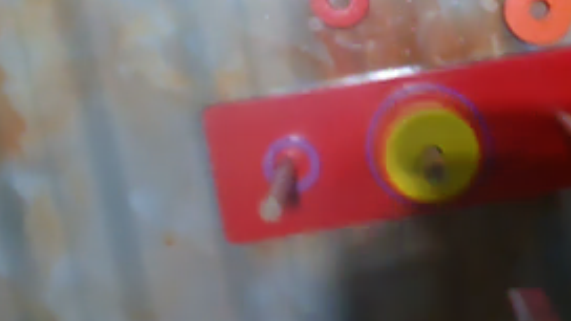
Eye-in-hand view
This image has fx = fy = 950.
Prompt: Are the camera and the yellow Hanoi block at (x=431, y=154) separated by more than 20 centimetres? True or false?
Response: true

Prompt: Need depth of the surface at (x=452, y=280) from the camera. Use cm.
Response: ~41.5 centimetres

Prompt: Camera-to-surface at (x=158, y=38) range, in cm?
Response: ~40.7 centimetres

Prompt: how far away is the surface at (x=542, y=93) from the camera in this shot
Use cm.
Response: ~38.6 centimetres

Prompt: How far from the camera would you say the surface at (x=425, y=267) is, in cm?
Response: ~41.5 centimetres

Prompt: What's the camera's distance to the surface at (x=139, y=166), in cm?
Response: ~41.8 centimetres

